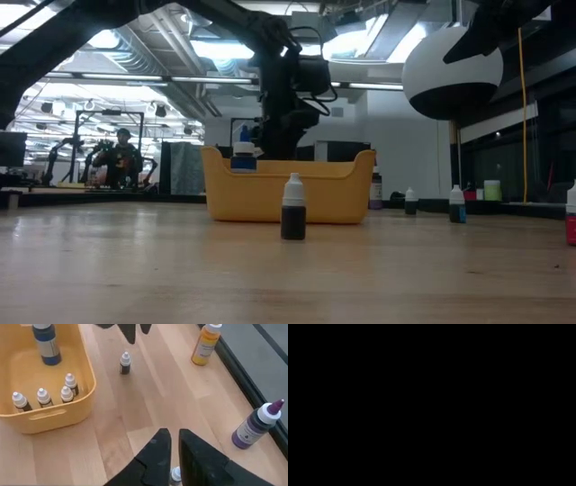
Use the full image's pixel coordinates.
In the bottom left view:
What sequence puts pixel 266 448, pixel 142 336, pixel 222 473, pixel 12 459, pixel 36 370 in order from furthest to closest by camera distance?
1. pixel 142 336
2. pixel 36 370
3. pixel 266 448
4. pixel 12 459
5. pixel 222 473

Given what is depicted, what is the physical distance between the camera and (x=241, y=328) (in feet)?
6.304

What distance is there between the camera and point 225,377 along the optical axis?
0.478 meters

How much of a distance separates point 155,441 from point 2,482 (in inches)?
12.41

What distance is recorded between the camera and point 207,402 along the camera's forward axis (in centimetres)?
43.8

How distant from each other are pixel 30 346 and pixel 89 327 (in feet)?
0.422

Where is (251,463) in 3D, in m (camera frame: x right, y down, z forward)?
(0.173, 0.094, 0.378)

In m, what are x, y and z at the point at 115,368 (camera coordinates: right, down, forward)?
(-0.054, -0.070, 0.460)

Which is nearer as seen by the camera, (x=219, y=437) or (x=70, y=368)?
(x=219, y=437)

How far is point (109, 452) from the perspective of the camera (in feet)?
1.191

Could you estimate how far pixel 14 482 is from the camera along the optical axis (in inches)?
12.74

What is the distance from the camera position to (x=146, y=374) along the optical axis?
1.508ft

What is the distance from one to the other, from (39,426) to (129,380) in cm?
17.5

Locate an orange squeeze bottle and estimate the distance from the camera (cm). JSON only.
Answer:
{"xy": [208, 340], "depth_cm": 43.8}

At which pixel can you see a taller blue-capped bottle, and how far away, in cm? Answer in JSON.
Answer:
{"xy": [46, 335], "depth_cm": 39.0}

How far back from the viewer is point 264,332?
1928 mm

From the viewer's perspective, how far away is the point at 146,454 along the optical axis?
0.260 feet

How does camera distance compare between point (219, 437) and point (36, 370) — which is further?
point (36, 370)

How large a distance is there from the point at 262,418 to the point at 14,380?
400 millimetres
